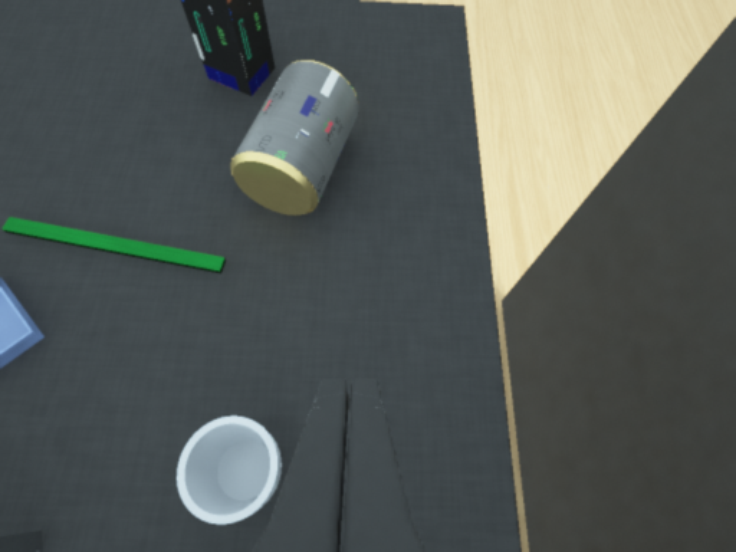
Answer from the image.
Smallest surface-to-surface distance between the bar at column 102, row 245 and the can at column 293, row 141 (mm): 55
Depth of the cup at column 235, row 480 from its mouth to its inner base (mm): 47
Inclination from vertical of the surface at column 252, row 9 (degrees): 0
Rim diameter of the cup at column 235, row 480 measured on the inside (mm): 49
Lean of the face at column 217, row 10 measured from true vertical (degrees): 0
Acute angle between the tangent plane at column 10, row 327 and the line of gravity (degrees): 90
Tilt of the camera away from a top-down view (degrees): 25
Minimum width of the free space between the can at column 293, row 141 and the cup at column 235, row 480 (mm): 168
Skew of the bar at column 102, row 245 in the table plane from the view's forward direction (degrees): 83
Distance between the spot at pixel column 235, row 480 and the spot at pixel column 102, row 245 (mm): 217
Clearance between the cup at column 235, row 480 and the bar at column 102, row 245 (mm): 125
